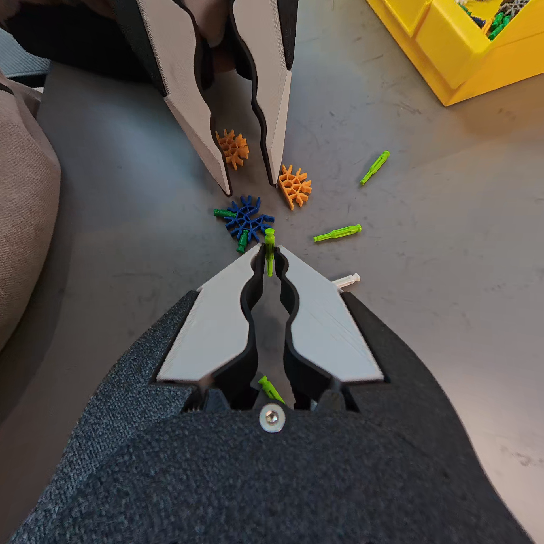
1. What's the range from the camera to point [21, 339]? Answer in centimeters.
Around 15.7 centimeters.
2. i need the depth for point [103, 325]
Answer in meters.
Maybe 0.160 meters.
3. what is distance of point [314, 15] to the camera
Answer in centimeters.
Estimated at 23.6 centimeters.
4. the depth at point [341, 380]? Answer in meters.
The depth is 0.064 meters.
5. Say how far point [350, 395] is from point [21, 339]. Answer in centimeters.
About 21.6 centimeters apart.
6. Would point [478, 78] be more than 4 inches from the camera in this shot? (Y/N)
Y
